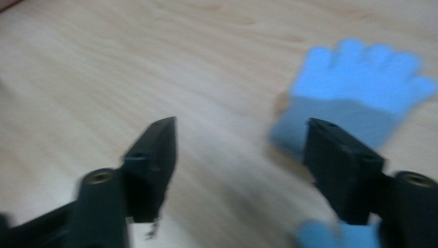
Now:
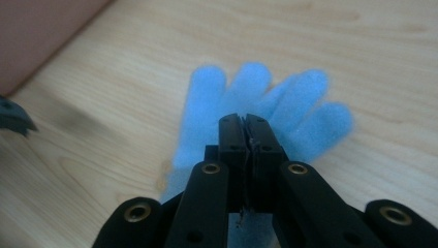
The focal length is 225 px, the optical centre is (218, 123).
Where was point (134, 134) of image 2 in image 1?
[22, 97]
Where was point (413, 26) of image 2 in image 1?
[294, 36]
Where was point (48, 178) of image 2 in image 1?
out of view
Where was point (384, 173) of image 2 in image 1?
[210, 154]
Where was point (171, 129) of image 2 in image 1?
[54, 96]
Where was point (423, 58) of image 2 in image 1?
[289, 64]
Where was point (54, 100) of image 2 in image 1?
out of view
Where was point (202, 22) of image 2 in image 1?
[122, 10]
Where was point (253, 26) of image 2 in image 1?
[162, 19]
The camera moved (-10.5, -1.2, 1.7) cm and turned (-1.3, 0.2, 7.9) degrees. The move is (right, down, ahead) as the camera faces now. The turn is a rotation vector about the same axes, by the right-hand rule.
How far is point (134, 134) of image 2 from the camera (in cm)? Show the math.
In image 1: (22, 97)
Lens distortion: small
Without the rotation = (22, 97) rotated by (1.3, -0.2, -7.9) degrees = (18, 119)
Parallax in x = 18 - 134 = -116 px
Pixels from centre = 18 - 218 = -200 px
Depth = (focal length × move right - pixels from centre × move ahead) / parallax = (225 × (-10.5) - (-200) × 1.7) / (-116) = (-2362.5 - (-340)) / (-116) = -2022.5 / (-116) = 17.4 cm
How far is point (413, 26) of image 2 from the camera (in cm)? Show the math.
In image 1: (294, 36)
Lens distortion: small
Without the rotation = (294, 36) rotated by (1.3, -0.2, -7.9) degrees = (281, 20)
Parallax in x = 281 - 413 = -132 px
Pixels from centre = 281 - 218 = 63 px
Depth = (focal length × move right - pixels from centre × move ahead) / parallax = (225 × (-10.5) - 63 × 1.7) / (-132) = (-2362.5 - 107.1) / (-132) = -2469.6 / (-132) = 18.7 cm
